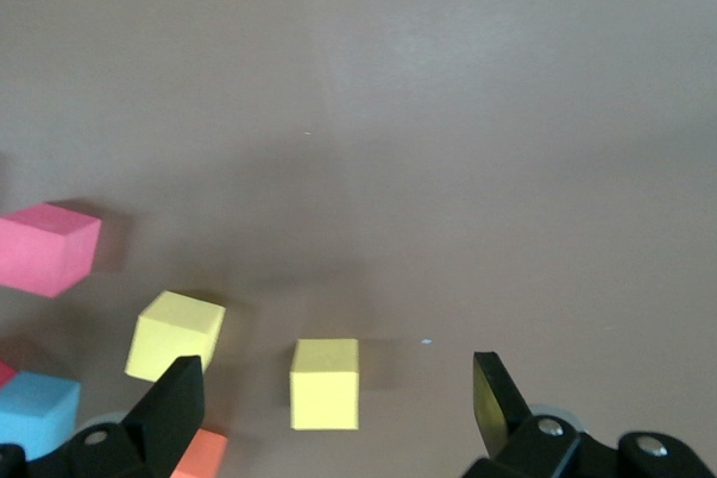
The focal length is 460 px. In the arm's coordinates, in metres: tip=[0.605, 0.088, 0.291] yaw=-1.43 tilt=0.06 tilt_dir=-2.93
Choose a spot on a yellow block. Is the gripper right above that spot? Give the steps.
Yellow block: pixel (325, 384)
Going straight down, the gripper lands at: (353, 202)
Gap right in the image ≈ -0.028 m
Gap up in the image ≈ -0.163 m
Image right, in the arm's axes = (cos(yaw), sin(yaw)) = (cos(-1.43), sin(-1.43)) = (0.140, -0.990)
Image up, in the arm's axes = (-sin(yaw), cos(yaw)) = (0.990, 0.140)
Move = gap right · image right + gap up · image up = -0.028 · (0.140, -0.990) + (-0.163) · (0.990, 0.140) = (-0.165, 0.005) m
Goal = tip + move = (0.605, 0.088) + (-0.165, 0.005) = (0.440, 0.093) m
Distance to move = √((-0.165)² + 0.005²) = 0.165 m
Lined up (within 0.02 m)? 0.165 ≥ 0.02, so no
